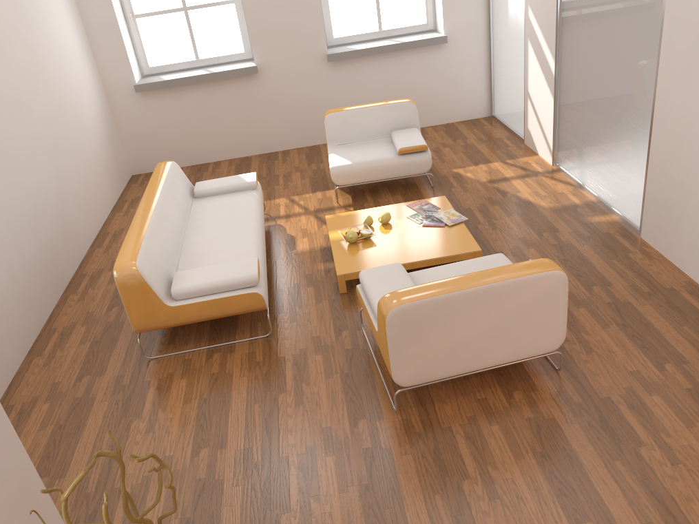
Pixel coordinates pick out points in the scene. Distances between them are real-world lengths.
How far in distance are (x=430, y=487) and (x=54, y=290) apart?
3314 millimetres

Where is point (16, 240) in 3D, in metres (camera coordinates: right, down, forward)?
(-2.27, -0.15, 4.17)

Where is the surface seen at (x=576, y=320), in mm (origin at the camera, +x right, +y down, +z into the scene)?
(1330, 342, 3571)

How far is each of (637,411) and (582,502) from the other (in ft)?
2.07

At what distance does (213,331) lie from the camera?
3.98m

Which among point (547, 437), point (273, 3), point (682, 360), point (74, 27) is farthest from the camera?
point (273, 3)

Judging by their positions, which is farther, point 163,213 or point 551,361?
point 163,213

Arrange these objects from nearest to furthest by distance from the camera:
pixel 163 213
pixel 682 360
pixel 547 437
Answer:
pixel 547 437
pixel 682 360
pixel 163 213

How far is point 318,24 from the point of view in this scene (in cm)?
656

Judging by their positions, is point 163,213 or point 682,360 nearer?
point 682,360

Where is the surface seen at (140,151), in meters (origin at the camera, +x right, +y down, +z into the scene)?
(-2.39, -1.27, 6.97)

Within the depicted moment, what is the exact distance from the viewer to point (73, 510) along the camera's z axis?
9.27ft

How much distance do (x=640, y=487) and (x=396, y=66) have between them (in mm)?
5387

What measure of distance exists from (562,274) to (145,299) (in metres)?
2.32

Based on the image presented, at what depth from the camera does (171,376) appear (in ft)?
11.9

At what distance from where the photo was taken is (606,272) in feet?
13.0

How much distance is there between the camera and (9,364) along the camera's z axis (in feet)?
12.5

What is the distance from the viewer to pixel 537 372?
127 inches

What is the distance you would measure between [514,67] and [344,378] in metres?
4.26

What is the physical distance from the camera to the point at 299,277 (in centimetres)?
445

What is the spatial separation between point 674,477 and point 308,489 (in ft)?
5.12

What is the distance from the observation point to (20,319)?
403cm
